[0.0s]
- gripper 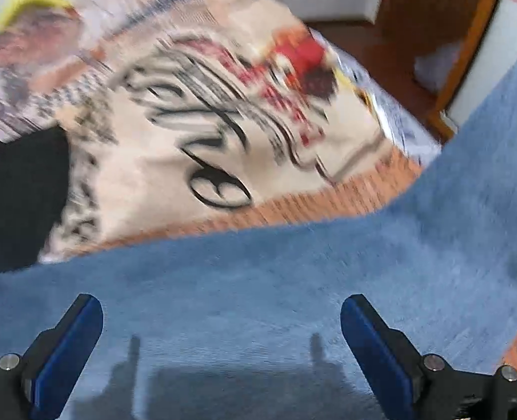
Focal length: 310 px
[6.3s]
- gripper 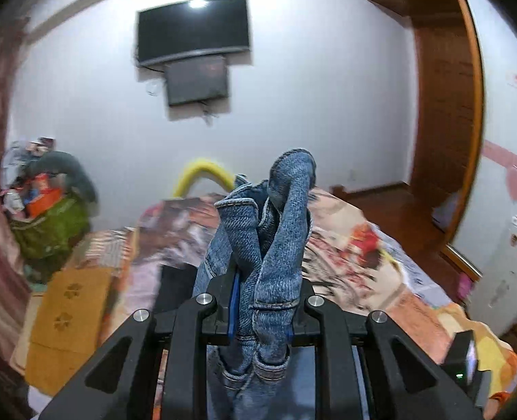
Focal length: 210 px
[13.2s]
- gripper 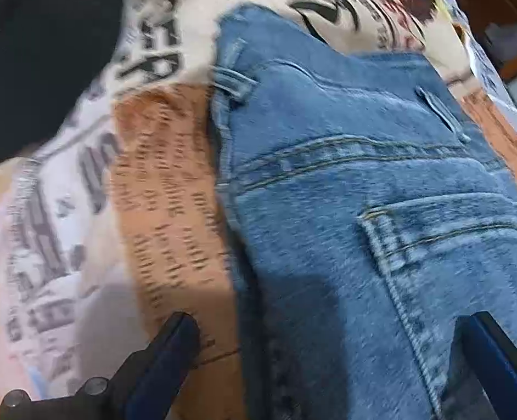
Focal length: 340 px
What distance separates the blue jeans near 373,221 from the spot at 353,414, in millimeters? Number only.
59
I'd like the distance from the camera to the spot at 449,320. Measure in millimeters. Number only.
91
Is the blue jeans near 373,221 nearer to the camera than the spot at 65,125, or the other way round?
blue jeans near 373,221
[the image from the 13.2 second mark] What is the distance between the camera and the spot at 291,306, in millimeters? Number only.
98
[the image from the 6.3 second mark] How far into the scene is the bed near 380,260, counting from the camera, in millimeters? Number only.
504
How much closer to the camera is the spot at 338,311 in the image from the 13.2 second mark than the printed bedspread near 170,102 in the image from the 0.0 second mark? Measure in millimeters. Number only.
199
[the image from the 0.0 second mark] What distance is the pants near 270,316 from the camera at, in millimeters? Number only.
172
